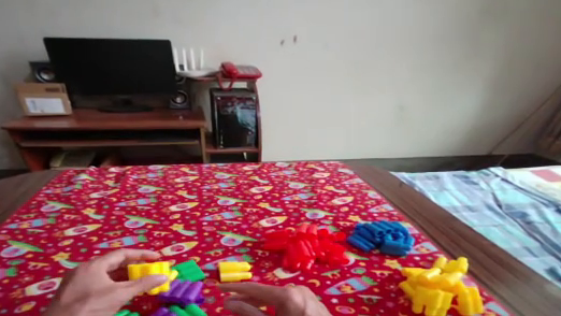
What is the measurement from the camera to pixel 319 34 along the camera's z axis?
1.909m

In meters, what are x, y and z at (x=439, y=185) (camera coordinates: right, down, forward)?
(0.651, 0.156, 1.436)

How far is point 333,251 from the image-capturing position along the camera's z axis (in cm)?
46.1

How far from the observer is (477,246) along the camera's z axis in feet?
1.790

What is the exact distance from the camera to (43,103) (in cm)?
142.3

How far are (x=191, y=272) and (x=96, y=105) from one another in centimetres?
161.5

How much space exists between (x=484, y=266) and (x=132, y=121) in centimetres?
157.5

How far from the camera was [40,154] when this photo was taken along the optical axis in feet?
5.071

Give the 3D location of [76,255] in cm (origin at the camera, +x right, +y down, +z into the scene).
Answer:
(-29.3, 18.1, 44.1)

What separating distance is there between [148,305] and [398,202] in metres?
0.538

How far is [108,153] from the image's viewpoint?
1.803 metres

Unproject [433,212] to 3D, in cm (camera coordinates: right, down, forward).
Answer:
(29.7, 14.1, 66.4)

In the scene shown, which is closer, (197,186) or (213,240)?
(213,240)

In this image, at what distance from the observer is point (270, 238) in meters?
0.514

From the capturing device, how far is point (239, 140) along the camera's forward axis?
8.258ft

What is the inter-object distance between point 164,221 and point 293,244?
238 millimetres

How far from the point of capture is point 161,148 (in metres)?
1.878

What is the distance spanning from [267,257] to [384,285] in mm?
165

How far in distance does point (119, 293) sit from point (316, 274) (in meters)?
0.262
